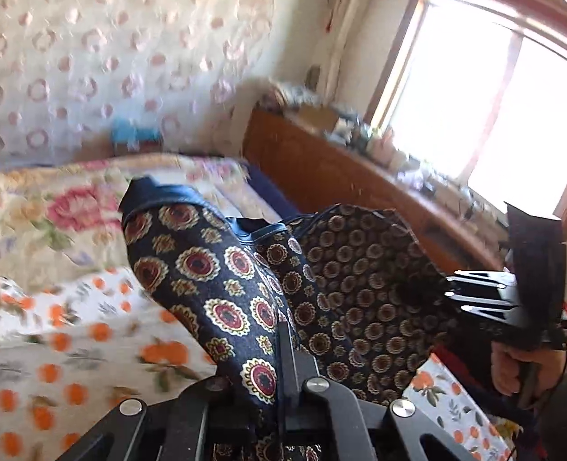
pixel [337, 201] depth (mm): 1534
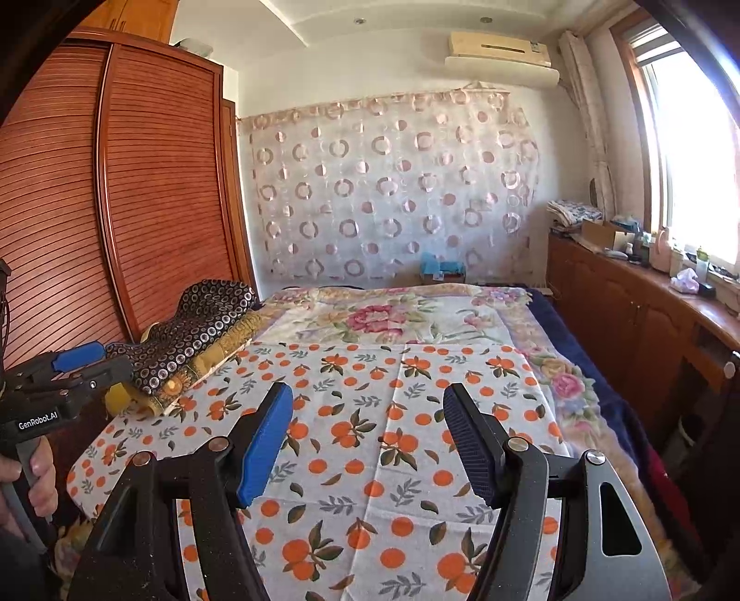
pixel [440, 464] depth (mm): 258
